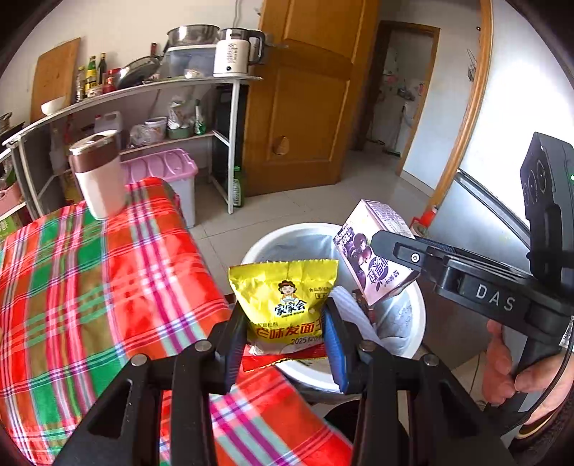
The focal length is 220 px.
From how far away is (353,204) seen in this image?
4.907 feet

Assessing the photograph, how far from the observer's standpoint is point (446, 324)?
66.2cm

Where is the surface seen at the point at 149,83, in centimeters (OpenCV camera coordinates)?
(-53.7, -65.4, 57.5)

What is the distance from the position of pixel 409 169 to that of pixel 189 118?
2.255 m

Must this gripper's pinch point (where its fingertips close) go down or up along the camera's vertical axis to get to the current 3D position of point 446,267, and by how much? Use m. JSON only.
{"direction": "up", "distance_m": 0.025}

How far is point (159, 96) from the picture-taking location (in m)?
0.882

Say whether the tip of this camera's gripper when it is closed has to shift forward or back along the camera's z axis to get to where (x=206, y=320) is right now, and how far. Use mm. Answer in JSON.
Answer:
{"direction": "forward", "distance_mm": 70}

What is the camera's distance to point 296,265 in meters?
0.103

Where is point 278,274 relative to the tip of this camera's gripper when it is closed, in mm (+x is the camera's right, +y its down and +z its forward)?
(-2, -22, -30)

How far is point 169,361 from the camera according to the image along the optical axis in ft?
0.222

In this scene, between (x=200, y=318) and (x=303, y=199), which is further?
(x=303, y=199)

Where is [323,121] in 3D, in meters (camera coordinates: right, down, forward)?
(0.251, -0.792, 1.225)

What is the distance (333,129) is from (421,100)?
139.4cm

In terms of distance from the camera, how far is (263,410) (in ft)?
0.481

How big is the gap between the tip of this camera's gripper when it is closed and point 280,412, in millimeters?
106

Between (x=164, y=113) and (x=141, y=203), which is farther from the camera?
(x=164, y=113)

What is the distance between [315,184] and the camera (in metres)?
1.555

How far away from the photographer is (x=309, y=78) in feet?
3.164

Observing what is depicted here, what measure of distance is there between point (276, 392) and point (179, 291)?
0.143 meters

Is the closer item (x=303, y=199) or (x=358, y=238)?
(x=358, y=238)

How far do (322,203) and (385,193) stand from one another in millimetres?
744

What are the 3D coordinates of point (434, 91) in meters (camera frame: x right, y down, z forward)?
(1.548, -1.593, 1.442)

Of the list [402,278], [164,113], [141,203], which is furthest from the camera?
[164,113]

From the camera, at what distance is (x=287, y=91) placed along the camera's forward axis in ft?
3.210

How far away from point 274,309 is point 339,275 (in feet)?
0.952

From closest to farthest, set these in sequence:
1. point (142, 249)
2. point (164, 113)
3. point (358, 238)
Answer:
1. point (358, 238)
2. point (142, 249)
3. point (164, 113)

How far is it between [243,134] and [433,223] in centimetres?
101.6
